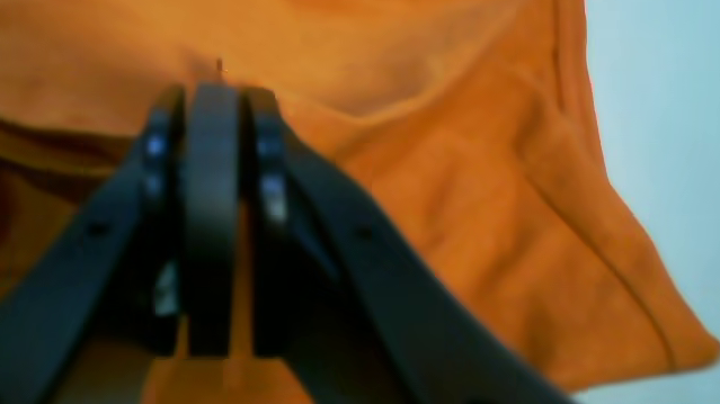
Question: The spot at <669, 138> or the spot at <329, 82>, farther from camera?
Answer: the spot at <669, 138>

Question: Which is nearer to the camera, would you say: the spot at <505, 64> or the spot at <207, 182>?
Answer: the spot at <207, 182>

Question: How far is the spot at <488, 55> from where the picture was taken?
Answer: 186 millimetres

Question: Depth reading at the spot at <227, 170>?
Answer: 88 millimetres

